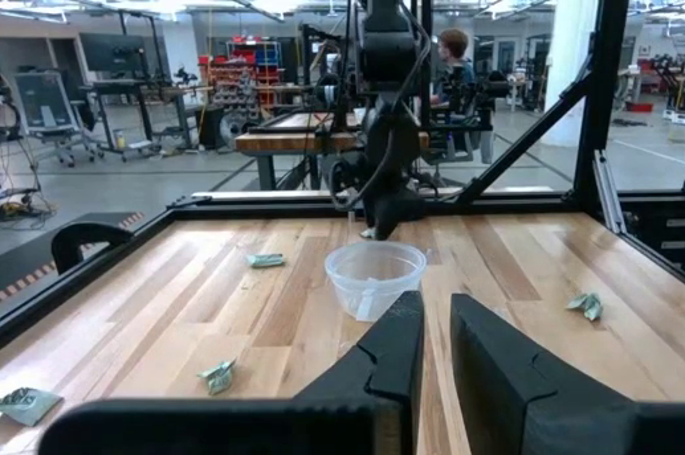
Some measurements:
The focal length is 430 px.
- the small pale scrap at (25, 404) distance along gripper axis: 0.166 metres
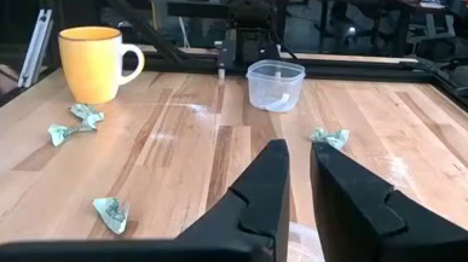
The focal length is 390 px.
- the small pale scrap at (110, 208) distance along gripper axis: 0.208 metres
